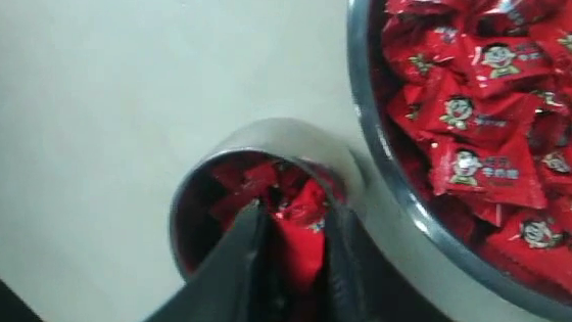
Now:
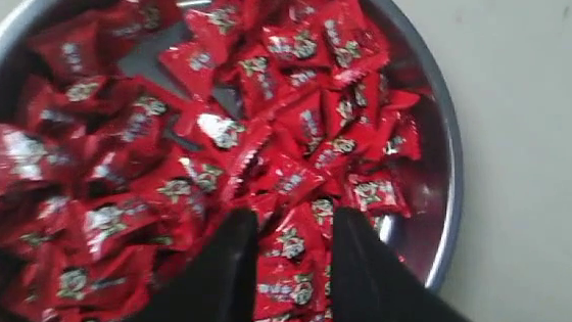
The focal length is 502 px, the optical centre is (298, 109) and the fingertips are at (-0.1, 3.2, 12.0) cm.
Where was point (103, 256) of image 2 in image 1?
[491, 94]
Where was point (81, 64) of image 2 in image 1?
out of view
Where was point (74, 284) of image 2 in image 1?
[459, 112]
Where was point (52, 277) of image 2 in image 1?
[438, 101]
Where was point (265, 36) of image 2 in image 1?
out of view
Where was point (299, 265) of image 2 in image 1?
out of view
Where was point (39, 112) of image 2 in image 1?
out of view
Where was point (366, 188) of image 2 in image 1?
out of view
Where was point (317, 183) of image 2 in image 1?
out of view
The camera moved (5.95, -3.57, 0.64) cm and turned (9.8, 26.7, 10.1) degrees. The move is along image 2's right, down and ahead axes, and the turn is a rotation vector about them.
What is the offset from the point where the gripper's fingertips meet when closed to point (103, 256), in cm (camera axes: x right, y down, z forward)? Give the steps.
In image 1: (491, 94)
Lens distortion: small
Corrected for the turn = (491, 94) rotated by (-9.8, -26.7, -10.1) degrees = (251, 168)
Parallax in x = 251 − 103 = 148 px
Pixels from centre = 251 − 298 = -47 px
Depth = (focal length × move right − pixels from centre × move ahead) / parallax = (502 × 5.95 − (-47) × 0.64) / 148 = (2986.9 − (-30.08)) / 148 = 3016.98 / 148 = 20.4 cm
Right of the camera = (x − centre x) × depth / focal length = (103 − 298) × 20.4 / 502 = -7.9 cm
Down from the camera = (y − centre y) × depth / focal length = (256 − 109) × 20.4 / 502 = 6.0 cm
From the fingertips = (right, down, depth) − fingertips = (-7.9, 6.0, 20.4) − (-0.1, 3.2, 12.0) = (-7.8, 2.8, 8.4) cm
Between the fingers? no
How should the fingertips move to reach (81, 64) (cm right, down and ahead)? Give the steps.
In image 1: out of view, so can't triangulate
Depth ≈ 22.8 cm
Right of the camera = (x − centre x) × depth / focal length = (81 − 298) × 22.8 / 502 = -9.9 cm
Down from the camera = (y − centre y) × depth / focal length = (64 − 109) × 22.8 / 502 = -2.0 cm
From the fingertips = (right, down, depth) − fingertips = (-9.9, -2.0, 22.8) − (-0.1, 3.2, 12.0) = (-9.8, -5.2, 10.8) cm
Between the fingers? no
